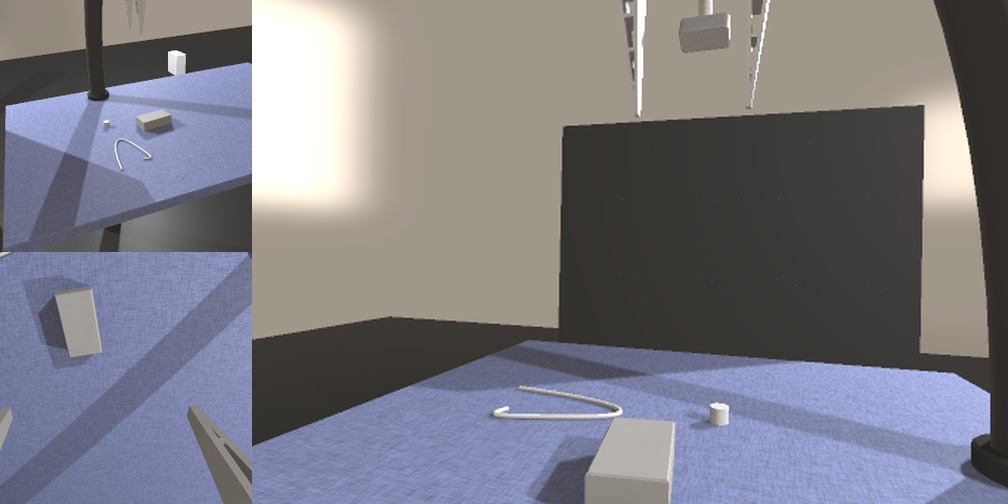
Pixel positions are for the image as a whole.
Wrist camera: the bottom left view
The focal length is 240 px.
Question: Are my fingertips within 510 mm of the block? (yes/no)
Answer: Yes.

